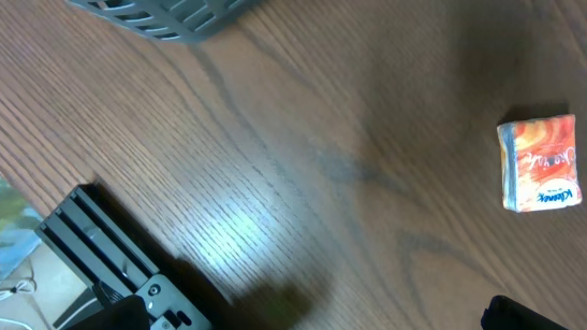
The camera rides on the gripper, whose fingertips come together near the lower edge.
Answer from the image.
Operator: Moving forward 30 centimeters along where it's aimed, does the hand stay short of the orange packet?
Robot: No
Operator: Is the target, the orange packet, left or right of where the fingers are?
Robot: right
